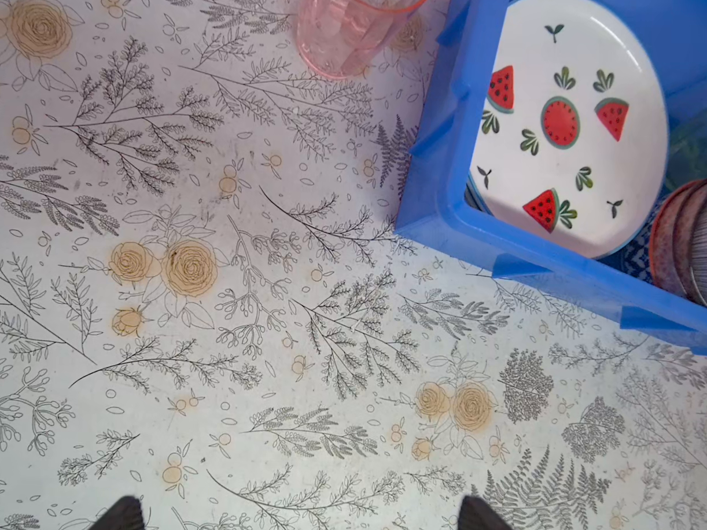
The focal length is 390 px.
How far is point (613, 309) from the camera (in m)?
0.338
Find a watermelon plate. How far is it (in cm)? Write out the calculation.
Location: (569, 119)
Edges: (560, 96), (560, 148)
Size in pixels = 148 - 96 = 52 px
Real size ~ 4.1 cm
Distance = focal length * real size / size in pixels = 390 * 4.1 / 52 = 30.7 cm
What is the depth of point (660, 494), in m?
0.393
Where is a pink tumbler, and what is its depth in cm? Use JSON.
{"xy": [364, 11], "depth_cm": 23.2}
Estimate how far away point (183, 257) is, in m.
0.287
